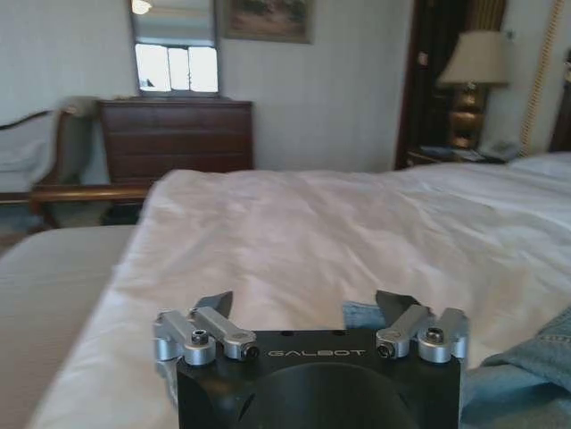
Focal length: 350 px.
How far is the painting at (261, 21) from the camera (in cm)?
311.7
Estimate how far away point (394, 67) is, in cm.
343.0
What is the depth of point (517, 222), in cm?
89.5
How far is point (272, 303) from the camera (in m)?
0.529
